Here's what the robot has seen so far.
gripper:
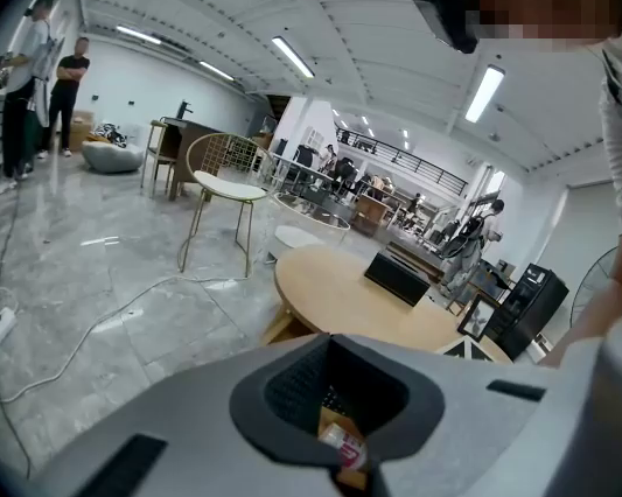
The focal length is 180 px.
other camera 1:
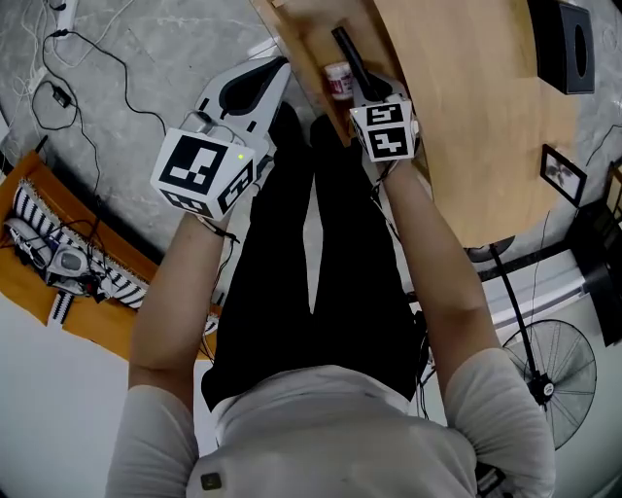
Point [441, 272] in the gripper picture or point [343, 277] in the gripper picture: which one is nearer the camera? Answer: Point [343, 277] in the gripper picture
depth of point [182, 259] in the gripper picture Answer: 0.933 m
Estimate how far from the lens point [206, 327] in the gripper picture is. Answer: 0.663 m
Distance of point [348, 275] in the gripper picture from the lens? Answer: 0.540 m
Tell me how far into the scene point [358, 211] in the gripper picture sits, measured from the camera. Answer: 3.658 m
